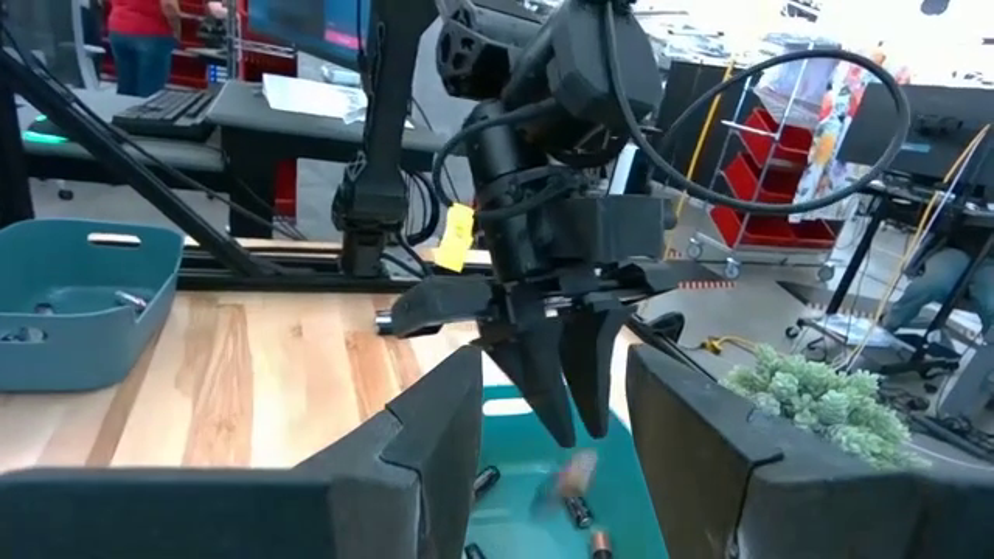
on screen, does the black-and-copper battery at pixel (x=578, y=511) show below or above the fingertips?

Below.

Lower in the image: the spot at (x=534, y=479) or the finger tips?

The spot at (x=534, y=479).

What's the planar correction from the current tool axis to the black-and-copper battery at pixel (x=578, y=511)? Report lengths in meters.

0.047m right and 0.244m down.

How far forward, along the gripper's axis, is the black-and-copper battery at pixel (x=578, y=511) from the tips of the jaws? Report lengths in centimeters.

Approx. 20.3cm.

